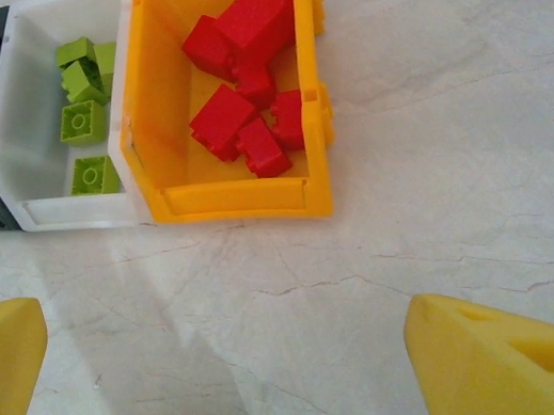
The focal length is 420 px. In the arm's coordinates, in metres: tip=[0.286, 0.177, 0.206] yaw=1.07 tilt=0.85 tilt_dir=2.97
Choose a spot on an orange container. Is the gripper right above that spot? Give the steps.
Orange container: pixel (233, 200)
Spot straight below the gripper: (331, 309)
Offset right in the image ≈ -0.049 m
Offset up in the image ≈ 0.065 m
Image right, in the arm's axes = (cos(yaw), sin(yaw)) = (cos(1.07), sin(1.07)) = (0.480, 0.877)
Image up, in the arm's axes = (-sin(yaw), cos(yaw)) = (-0.877, 0.480)
Move = offset right × image right + offset up × image up = -0.049 × (0.480, 0.877) + 0.065 × (-0.877, 0.480) = (-0.081, -0.012) m
Goal = tip + move = (0.286, 0.177) + (-0.081, -0.012) = (0.205, 0.165) m
Length of the move = √((-0.081)² + (-0.012)²) = 0.082 m
Lined up (within 0.02 m)? 0.082 ≥ 0.02, so no
